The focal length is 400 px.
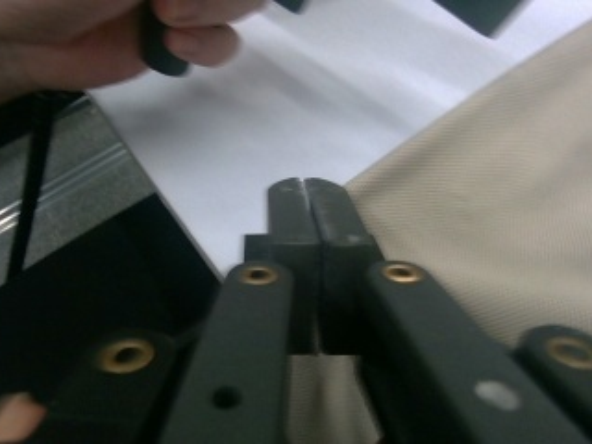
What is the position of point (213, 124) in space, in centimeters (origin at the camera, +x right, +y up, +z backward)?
(-4.3, 5.0, -20.5)

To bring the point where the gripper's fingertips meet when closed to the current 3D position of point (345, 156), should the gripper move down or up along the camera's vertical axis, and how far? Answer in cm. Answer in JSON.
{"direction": "up", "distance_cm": 3.6}

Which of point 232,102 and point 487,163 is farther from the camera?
point 232,102

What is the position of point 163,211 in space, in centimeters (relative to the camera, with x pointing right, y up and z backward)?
(-9.7, 0.7, -28.9)

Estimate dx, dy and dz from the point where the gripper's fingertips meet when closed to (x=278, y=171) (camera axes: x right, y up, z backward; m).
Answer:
(-0.011, 0.030, -0.071)

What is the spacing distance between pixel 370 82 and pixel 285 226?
151 millimetres

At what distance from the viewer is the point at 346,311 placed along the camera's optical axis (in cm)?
8.2

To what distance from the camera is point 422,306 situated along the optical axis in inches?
2.57

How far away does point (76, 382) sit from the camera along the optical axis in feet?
0.17

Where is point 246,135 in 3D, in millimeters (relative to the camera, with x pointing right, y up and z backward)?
(-24, 43, -198)

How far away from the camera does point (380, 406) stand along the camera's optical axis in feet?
0.23

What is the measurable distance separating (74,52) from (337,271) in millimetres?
162

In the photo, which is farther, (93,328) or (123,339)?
(93,328)

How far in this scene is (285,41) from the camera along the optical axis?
9.53 inches

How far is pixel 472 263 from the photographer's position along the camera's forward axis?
5.69 inches

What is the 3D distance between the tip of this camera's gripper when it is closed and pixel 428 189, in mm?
77

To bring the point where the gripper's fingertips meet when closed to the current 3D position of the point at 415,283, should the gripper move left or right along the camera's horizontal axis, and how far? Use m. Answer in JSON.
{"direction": "right", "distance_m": 0.018}

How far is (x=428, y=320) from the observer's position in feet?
0.20

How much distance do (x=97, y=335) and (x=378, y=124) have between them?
0.21 meters

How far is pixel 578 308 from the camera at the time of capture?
12.2cm

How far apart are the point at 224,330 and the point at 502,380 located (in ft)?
0.12

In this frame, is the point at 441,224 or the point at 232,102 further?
the point at 232,102

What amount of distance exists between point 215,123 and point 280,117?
3.4 centimetres

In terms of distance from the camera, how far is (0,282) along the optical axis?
959 mm

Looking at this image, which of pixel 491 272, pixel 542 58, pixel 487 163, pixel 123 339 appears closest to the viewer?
pixel 123 339

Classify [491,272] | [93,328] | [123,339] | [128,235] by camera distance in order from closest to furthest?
[123,339] → [491,272] → [93,328] → [128,235]

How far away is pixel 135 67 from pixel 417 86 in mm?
138
